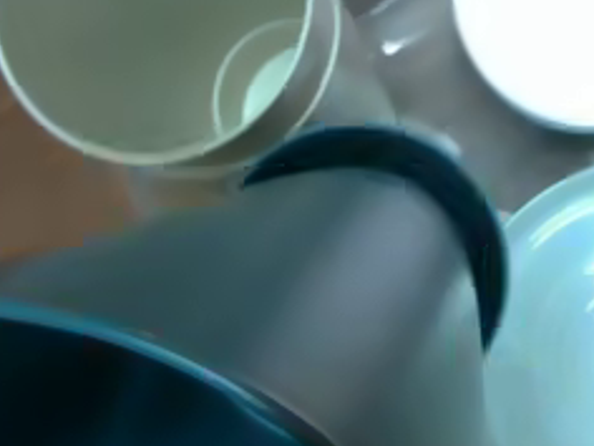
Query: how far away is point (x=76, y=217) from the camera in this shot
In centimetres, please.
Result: Somewhere near 47.8 centimetres.
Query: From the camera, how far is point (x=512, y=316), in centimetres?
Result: Looks like 38.3 centimetres.
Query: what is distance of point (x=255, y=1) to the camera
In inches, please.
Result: Roughly 14.0 inches from the viewpoint.
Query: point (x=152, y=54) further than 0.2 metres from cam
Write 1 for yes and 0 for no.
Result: 1
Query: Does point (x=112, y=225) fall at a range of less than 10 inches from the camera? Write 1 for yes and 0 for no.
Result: 0
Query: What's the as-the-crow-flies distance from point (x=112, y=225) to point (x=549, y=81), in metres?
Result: It's about 0.248 metres.
